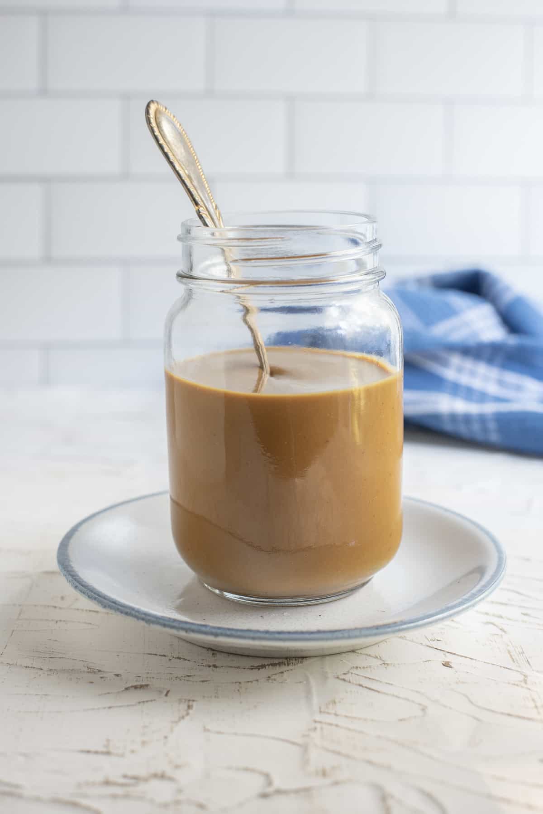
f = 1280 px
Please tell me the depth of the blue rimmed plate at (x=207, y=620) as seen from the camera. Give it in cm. 43.2 cm
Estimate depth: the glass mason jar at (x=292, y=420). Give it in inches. 16.6 in
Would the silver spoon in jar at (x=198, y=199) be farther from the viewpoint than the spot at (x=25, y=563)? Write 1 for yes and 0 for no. 0
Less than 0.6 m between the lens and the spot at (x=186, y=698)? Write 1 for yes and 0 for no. 1
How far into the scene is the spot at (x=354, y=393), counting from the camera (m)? 0.430 m
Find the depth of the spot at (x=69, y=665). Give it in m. 0.423 m
